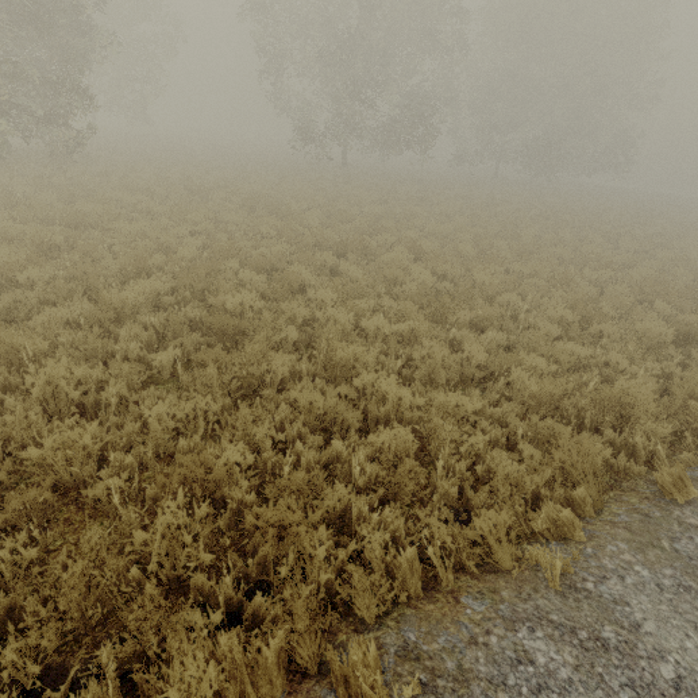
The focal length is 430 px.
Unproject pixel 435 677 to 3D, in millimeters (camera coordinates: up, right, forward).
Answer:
(-1981, 511, 2698)

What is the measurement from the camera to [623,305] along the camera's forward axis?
405 inches

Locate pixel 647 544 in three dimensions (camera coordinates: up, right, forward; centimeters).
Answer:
(-166, 251, 390)

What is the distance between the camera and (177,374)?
19.5 feet

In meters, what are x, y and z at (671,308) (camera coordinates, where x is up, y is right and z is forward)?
(0.98, 7.69, 10.95)

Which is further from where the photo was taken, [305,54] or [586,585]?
[305,54]

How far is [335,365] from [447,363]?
5.53 ft

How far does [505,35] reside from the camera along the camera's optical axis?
3293cm

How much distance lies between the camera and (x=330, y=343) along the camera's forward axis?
653 centimetres

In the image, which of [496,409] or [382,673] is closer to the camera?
[382,673]

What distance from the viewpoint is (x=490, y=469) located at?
4921 millimetres

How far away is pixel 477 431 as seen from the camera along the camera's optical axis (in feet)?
16.9

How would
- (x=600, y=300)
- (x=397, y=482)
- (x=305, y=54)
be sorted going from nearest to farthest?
(x=397, y=482), (x=600, y=300), (x=305, y=54)

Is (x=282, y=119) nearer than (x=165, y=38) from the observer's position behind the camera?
No

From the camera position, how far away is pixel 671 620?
3249 mm

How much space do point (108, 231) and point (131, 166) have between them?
14007mm

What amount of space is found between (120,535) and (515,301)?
8.43m

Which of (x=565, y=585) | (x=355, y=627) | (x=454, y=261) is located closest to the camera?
(x=355, y=627)

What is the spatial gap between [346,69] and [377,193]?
10.4 metres

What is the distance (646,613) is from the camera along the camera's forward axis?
3.26m

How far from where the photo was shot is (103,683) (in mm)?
2467

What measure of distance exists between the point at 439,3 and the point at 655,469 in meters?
31.7
